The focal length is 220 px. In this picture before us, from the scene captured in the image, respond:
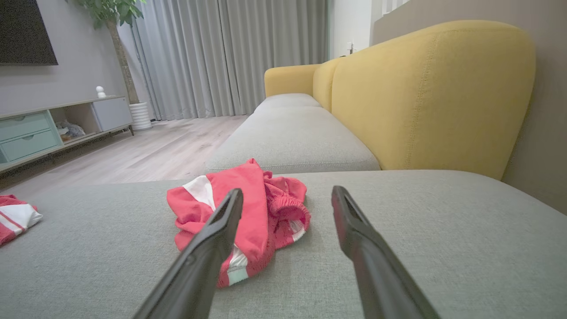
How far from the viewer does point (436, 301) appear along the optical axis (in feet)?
0.64

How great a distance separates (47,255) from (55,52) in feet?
10.04

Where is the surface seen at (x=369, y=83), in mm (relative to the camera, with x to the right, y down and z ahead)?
(315, -345, 797)

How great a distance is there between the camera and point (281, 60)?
3367 millimetres

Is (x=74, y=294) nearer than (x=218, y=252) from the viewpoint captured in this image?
No

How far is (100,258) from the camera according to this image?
0.27m

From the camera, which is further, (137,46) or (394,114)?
(137,46)

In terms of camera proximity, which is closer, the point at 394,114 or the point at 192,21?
the point at 394,114

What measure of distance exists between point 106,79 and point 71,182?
1.97m

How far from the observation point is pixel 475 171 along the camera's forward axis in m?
0.57

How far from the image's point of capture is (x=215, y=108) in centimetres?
365.6

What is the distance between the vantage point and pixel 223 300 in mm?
211

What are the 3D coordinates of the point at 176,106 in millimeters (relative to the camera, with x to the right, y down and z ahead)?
(-1794, -1194, 3636)

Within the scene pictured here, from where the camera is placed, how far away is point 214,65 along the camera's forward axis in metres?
3.40

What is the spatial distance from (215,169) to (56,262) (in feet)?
1.39

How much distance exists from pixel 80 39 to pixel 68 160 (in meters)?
1.49

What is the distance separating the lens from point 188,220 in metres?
0.26
